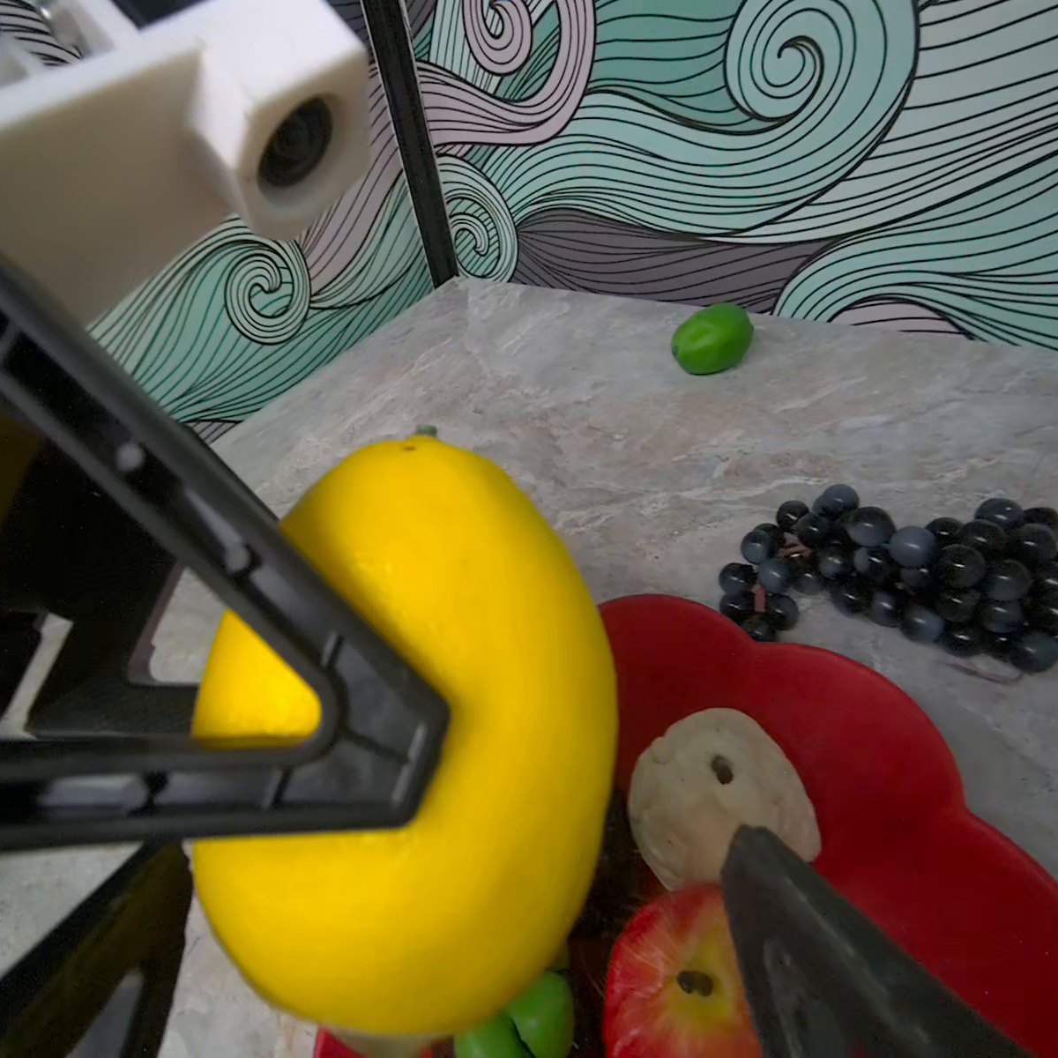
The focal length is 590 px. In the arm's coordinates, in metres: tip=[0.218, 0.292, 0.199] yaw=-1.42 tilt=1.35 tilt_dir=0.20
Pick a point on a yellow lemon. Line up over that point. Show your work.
Yellow lemon: at (387, 931)
Where the gripper would land: (450, 862)
Error right in the image ≈ -0.005 m
Error up in the image ≈ -0.013 m
Image right, in the arm's axes = (cos(yaw), sin(yaw)) = (cos(-1.42), sin(-1.42)) = (0.150, -0.989)
Image up, in the arm's axes = (-sin(yaw), cos(yaw)) = (0.989, 0.150)
Move = error right × image right + error up × image up = -0.005 × (0.150, -0.989) + (-0.013) × (0.989, 0.150) = (-0.014, 0.003) m
New position = tip + move = (0.218, 0.292) + (-0.014, 0.003) = (0.204, 0.295) m
Distance to move = √((-0.014)² + 0.003²) = 0.014 m
Lined up before the move (within 0.02 m)? 0.014 < 0.02, so yes
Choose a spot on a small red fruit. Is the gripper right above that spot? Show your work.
Small red fruit: at (674, 982)
Where the gripper would land: (450, 862)
Error right in the image ≈ 0.042 m
Error up in the image ≈ 0.017 m (as if seen from straight overhead; perspective puts the point's pixel below the landing spot)
Image right, in the arm's axes = (cos(yaw), sin(yaw)) = (cos(-1.42), sin(-1.42)) = (0.150, -0.989)
Image up, in the arm's axes = (-sin(yaw), cos(yaw)) = (0.989, 0.150)
Move = error right × image right + error up × image up = 0.042 × (0.150, -0.989) + 0.017 × (0.989, 0.150) = (0.023, -0.039) m
New position = tip + move = (0.218, 0.292) + (0.023, -0.039) = (0.241, 0.253) m
Distance to move = √(0.023² + (-0.039)²) = 0.045 m
Lined up (within 0.02 m)? 0.045 ≥ 0.02, so no
